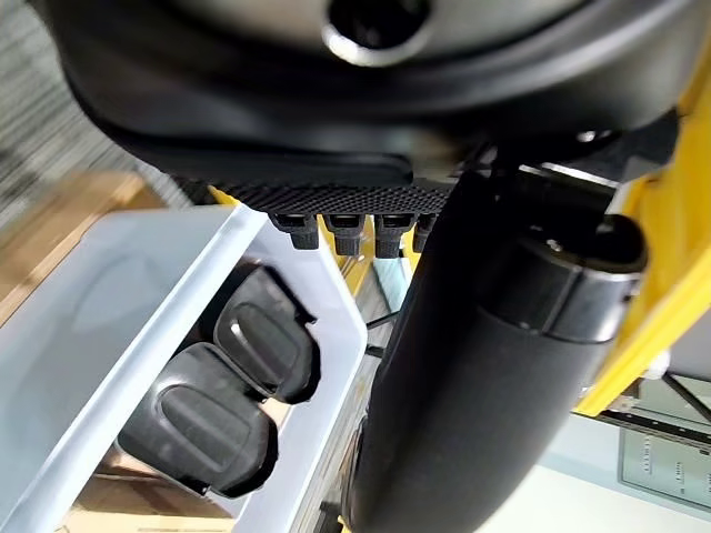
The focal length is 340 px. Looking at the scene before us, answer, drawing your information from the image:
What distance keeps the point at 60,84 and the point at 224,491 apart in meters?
0.734

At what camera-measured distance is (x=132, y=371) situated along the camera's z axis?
0.289 meters

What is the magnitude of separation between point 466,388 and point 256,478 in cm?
57.1

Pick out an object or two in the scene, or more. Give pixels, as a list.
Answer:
- box wall (168, 334)

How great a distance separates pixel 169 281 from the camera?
341 mm

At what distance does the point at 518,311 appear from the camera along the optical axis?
2.40 inches

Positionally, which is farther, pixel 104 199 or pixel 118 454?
pixel 104 199

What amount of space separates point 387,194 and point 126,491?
47.0 centimetres

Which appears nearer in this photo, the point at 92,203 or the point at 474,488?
the point at 474,488

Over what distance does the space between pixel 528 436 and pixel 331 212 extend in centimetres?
8.1

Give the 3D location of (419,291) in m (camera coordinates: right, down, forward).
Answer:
(0.011, 0.002, 0.075)

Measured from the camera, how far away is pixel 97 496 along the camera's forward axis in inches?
13.08

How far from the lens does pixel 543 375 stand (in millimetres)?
66

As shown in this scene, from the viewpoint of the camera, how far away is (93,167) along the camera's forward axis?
639 mm

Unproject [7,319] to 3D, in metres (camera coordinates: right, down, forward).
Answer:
(-0.458, 0.049, 0.413)

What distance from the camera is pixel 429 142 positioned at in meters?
0.054

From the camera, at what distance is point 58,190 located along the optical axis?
0.540 meters

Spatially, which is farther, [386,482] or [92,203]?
[92,203]
